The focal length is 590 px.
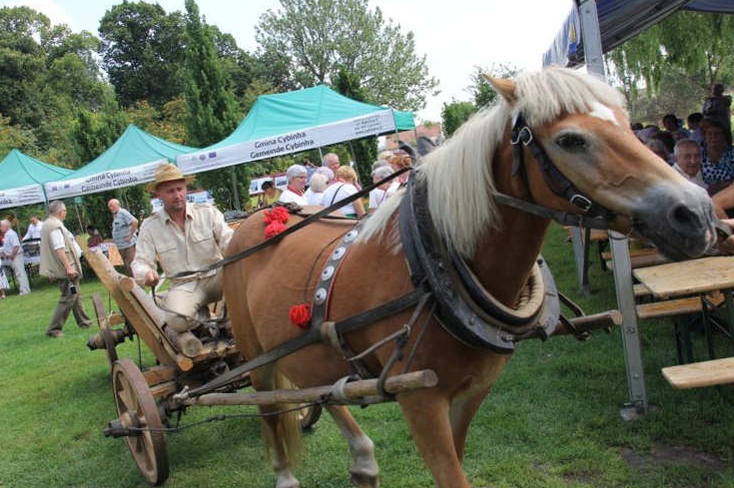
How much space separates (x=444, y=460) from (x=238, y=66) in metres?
53.2

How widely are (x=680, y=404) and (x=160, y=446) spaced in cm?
326

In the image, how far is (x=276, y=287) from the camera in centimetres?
296

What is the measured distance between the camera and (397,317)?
220 cm

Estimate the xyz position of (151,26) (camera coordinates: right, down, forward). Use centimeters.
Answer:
(-1915, -1933, 5218)

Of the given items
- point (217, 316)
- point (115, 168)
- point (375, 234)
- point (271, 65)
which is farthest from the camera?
point (271, 65)

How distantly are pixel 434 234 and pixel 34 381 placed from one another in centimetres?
652

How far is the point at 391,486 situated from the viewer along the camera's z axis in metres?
3.36

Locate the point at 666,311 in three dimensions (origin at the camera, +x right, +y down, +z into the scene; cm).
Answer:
(205, 46, 400)

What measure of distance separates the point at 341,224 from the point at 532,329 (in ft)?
4.21

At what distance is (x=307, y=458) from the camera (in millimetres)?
3949

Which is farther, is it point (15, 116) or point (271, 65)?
point (271, 65)

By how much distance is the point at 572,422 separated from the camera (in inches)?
148

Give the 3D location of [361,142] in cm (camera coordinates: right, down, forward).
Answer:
(-21, -364, 2097)

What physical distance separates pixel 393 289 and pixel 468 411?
779 mm

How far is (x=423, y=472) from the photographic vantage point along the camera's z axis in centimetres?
347

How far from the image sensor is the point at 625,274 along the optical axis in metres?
3.68

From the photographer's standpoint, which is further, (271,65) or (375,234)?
(271,65)

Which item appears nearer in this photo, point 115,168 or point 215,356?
point 215,356

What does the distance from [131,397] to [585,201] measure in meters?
3.25

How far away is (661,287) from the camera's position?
3324mm

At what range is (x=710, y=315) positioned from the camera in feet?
14.5

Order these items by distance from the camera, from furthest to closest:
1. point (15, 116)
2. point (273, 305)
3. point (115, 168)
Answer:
point (15, 116)
point (115, 168)
point (273, 305)
